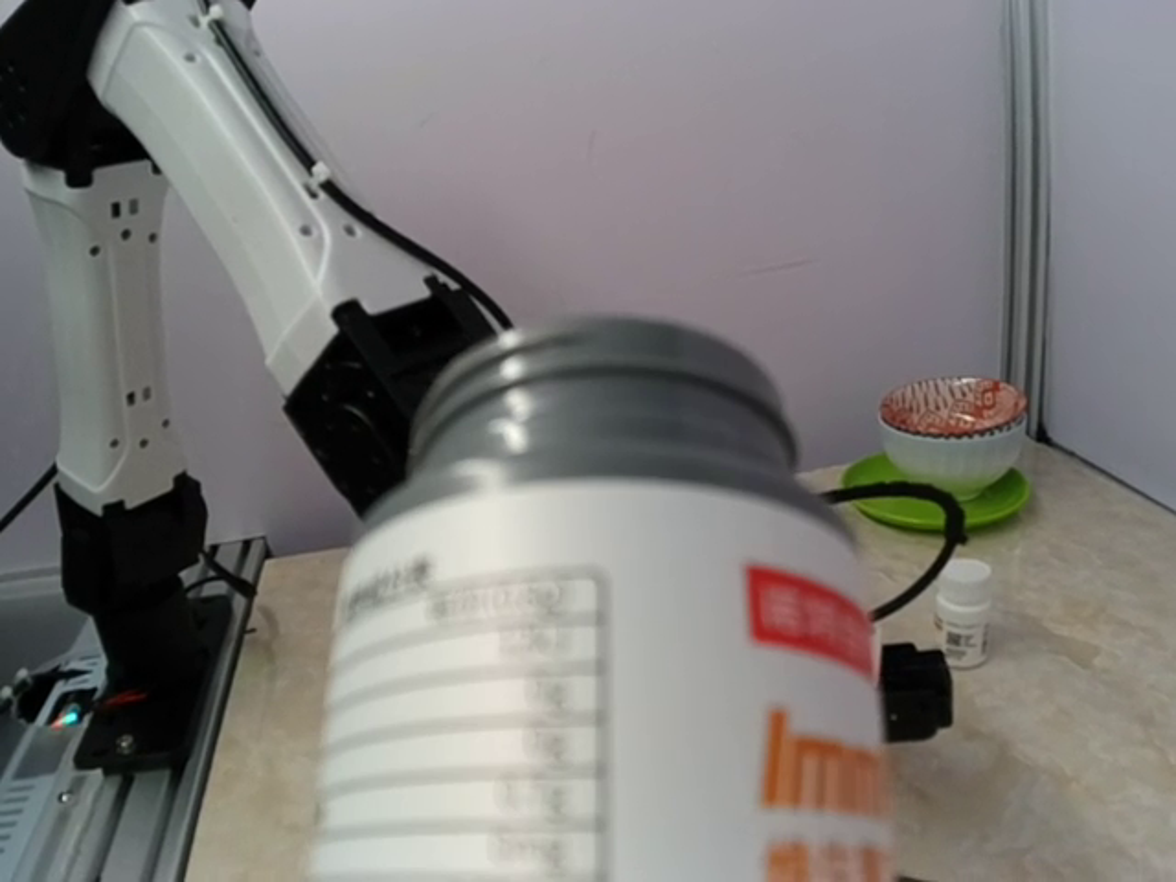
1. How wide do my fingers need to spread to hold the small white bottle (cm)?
3.1 cm
